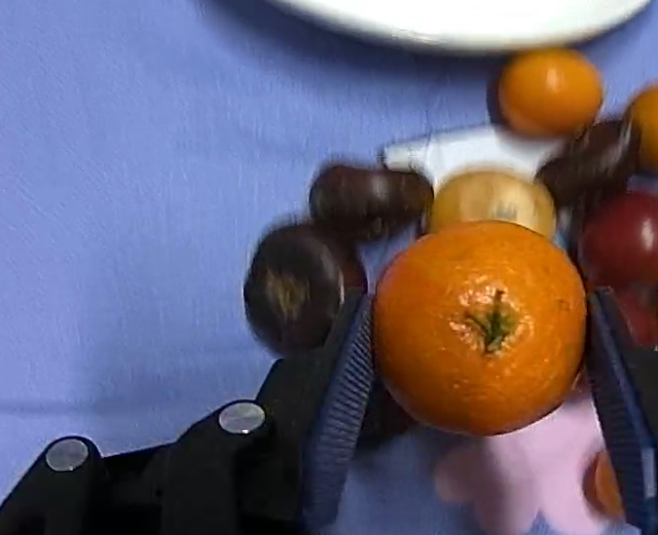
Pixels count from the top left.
- Depth estimate for the mandarin at column 482, row 326, please. I need it in centimeters. Round it.
- 10cm.
